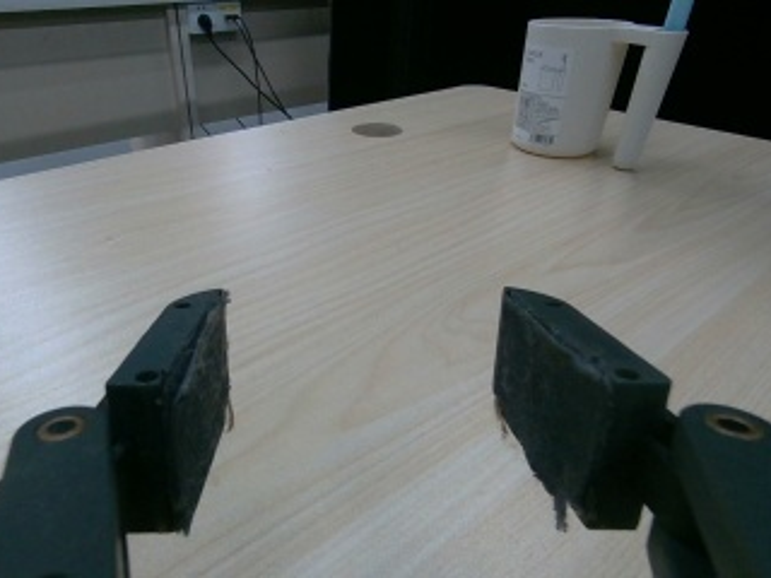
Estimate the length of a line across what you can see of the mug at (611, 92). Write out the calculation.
Actual span ≈ 9.9 cm
Endpoints: (521, 78), (662, 100)
Apparent span = sqrt((662 - 521)^2 + (100 - 78)^2) = 143 px
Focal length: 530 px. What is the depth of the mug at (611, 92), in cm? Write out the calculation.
Depth = focal length * actual span / apparent span = 530 * 9.9 / 143 = 36.7 cm
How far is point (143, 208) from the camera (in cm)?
33.7
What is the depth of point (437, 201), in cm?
34.9
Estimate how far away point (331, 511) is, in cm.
15.6
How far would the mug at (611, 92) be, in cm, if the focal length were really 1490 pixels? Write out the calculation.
Depth = focal length * actual span / apparent span = 1490 * 9.9 / 143 = 103.2 cm
